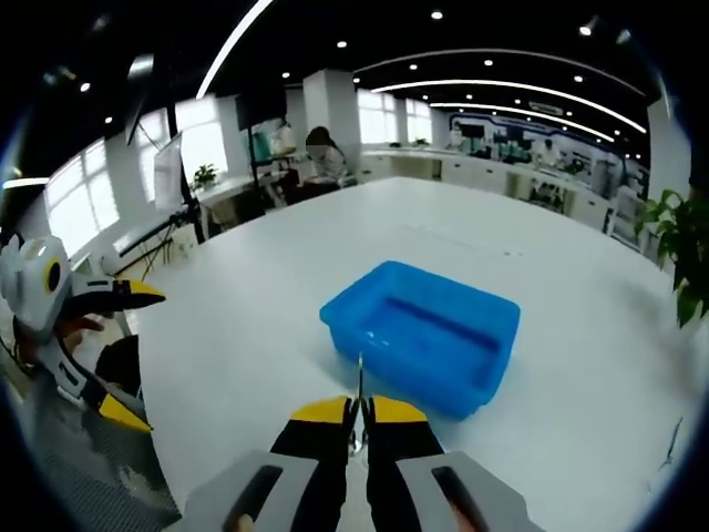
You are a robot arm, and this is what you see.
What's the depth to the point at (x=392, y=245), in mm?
430 mm
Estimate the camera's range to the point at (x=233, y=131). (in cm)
325.1 cm
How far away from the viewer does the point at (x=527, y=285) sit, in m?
0.296 m
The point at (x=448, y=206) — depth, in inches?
24.5 in
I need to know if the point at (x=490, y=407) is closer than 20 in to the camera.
yes
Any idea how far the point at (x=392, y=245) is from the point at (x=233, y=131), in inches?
182.5 in
